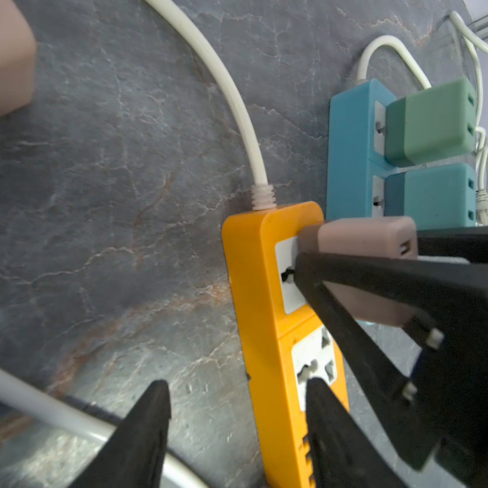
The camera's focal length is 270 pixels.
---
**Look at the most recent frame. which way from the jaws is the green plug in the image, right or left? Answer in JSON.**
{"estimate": "right"}

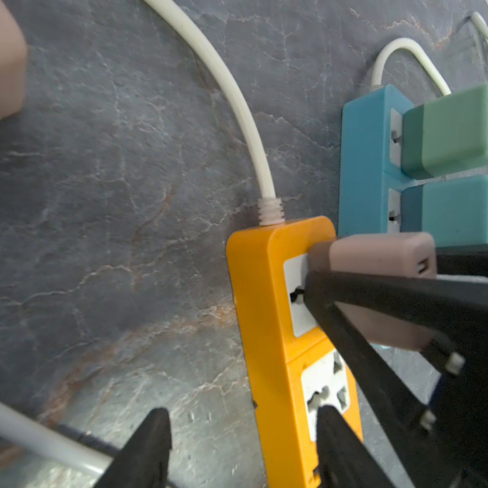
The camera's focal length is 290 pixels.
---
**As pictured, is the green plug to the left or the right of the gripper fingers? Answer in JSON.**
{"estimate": "right"}

